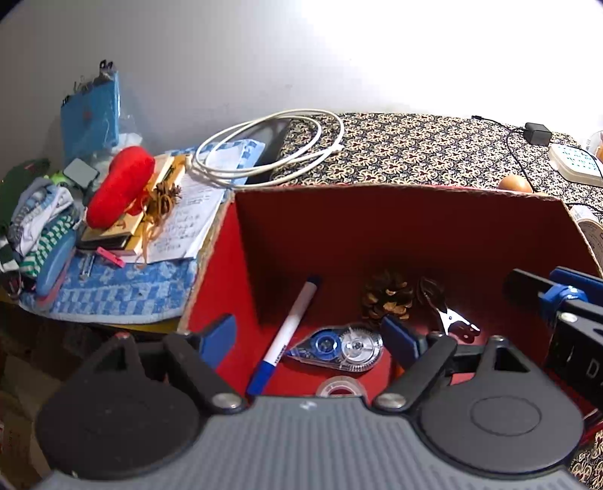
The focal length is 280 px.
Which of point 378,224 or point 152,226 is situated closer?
point 378,224

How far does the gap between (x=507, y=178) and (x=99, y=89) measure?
0.82 metres

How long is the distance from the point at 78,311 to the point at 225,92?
52.0 centimetres

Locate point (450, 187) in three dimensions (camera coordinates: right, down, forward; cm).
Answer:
(10.7, -4.9, 19.2)

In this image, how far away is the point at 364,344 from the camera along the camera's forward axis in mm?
237

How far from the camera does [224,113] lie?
566mm

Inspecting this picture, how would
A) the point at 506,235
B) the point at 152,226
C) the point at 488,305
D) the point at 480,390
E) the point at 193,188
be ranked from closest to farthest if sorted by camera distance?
the point at 480,390 → the point at 506,235 → the point at 488,305 → the point at 152,226 → the point at 193,188

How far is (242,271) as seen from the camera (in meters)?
0.23

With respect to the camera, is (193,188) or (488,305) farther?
(193,188)

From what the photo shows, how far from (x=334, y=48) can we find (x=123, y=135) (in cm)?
50.7

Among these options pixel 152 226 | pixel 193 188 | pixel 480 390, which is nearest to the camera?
pixel 480 390

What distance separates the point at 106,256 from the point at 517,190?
613 mm

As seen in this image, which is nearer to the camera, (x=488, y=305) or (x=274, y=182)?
(x=488, y=305)

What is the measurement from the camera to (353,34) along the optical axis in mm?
418

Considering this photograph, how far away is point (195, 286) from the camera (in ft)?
0.51

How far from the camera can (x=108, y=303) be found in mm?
325

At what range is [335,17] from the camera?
0.39 m

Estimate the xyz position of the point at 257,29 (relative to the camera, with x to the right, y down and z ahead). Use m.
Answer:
(-0.104, -0.434, 0.415)

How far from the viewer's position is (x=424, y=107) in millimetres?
524

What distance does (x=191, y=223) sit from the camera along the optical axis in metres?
0.39

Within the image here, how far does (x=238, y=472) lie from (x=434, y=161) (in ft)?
1.57

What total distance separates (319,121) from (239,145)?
17.0cm

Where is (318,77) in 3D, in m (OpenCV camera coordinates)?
(0.017, -0.357, 0.499)
